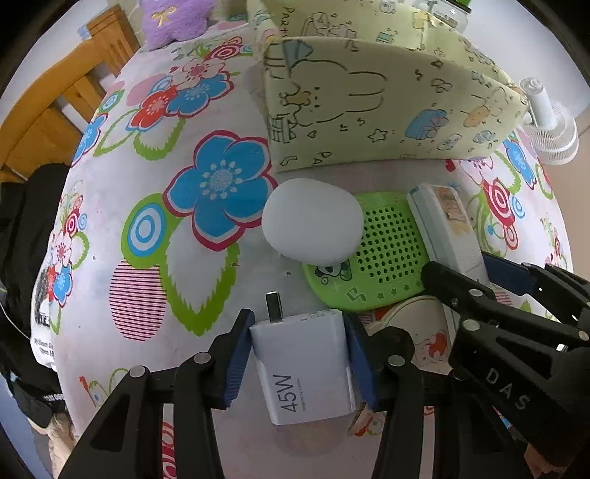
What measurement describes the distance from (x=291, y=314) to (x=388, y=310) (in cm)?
6.1

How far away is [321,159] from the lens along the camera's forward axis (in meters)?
0.138

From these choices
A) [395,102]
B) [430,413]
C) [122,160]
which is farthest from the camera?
[122,160]

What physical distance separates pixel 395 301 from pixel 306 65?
5.16 inches

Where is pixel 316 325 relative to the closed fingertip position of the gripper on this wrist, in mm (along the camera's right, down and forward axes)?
(9, -2, -27)

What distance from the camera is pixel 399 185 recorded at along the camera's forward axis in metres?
0.150

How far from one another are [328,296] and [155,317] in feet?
0.373

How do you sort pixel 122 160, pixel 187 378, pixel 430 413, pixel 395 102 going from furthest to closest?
pixel 122 160 > pixel 430 413 > pixel 395 102 > pixel 187 378

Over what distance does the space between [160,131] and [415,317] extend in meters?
0.253

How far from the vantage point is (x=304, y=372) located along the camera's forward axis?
0.321ft

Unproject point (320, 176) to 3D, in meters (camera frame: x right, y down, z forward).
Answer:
(0.016, -0.055, 0.149)

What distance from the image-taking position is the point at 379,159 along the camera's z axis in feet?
0.502

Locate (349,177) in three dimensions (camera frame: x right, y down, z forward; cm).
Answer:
(3.7, -5.6, 14.9)

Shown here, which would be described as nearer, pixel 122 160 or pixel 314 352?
pixel 314 352

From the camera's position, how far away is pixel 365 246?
13.2 centimetres

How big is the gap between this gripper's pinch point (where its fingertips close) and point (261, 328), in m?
0.032

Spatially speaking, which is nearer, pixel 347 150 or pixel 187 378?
pixel 187 378

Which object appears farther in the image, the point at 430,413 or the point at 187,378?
the point at 430,413

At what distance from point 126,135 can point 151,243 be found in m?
0.139

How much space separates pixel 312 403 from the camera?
9.5 centimetres

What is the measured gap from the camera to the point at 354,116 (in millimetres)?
99

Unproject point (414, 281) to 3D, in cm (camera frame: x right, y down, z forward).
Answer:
(7.4, 1.5, 12.8)

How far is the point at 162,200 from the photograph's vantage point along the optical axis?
14.3cm

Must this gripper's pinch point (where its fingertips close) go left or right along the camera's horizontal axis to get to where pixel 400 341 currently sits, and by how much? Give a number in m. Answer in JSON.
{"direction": "right", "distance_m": 0.060}

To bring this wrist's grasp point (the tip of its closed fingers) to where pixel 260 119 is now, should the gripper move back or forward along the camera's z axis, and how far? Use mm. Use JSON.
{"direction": "forward", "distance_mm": 29}

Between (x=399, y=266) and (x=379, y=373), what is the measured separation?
7.9 cm

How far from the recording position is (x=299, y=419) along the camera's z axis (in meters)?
0.094
